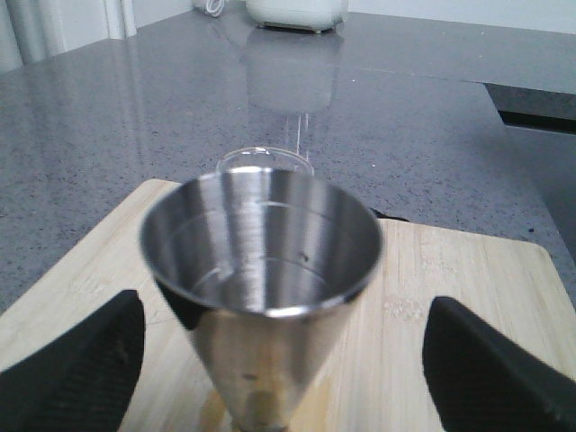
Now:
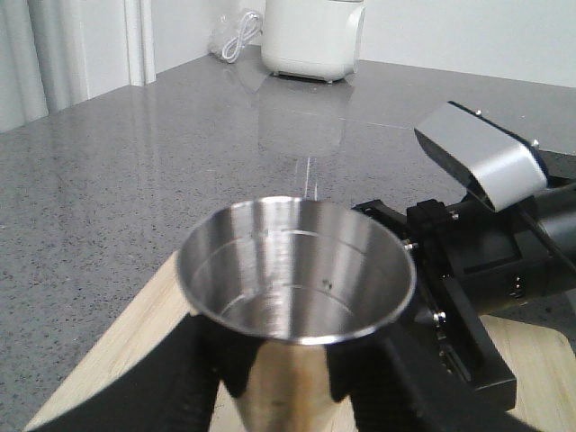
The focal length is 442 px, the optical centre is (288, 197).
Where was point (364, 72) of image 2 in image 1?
[353, 23]
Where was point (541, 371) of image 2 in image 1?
[518, 280]
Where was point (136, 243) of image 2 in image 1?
[107, 179]
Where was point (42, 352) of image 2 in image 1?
[5, 277]
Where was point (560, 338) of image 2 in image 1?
[540, 252]
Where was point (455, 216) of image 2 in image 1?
moved
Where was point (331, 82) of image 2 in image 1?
[319, 32]
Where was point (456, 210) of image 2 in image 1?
moved
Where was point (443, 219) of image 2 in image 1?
moved
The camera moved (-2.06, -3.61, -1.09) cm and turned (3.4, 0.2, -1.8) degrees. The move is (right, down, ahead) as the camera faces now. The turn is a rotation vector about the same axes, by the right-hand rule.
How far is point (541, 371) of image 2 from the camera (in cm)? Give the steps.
In image 1: (518, 280)
Lens distortion: small
Corrected for the turn = (518, 280) rotated by (-3.4, -0.2, 1.8) degrees = (516, 315)
Shift in y = 315 − 371 = -56 px
Pixels from centre = 315 − 197 = 118 px
Depth = (focal length × move down − pixels from centre × move ahead) ÷ shift = (442 × (-3.61) − 118 × (-1.09)) ÷ (-56) = (-1595.62 − (-128.62)) ÷ (-56) = -1467 ÷ (-56) = 26.2 cm
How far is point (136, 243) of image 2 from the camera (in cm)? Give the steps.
In image 1: (107, 179)
Lens distortion: small
Corrected for the turn = (107, 179) rotated by (-3.4, -0.2, 1.8) degrees = (106, 200)
Shift in y = 200 − 243 = -43 px
Pixels from centre = 200 − 197 = 3 px
Depth = (focal length × move down − pixels from centre × move ahead) ÷ shift = (442 × (-3.61) − 3 × (-1.09)) ÷ (-43) = (-1595.62 − (-3.27)) ÷ (-43) = -1592.35 ÷ (-43) = 37.0 cm
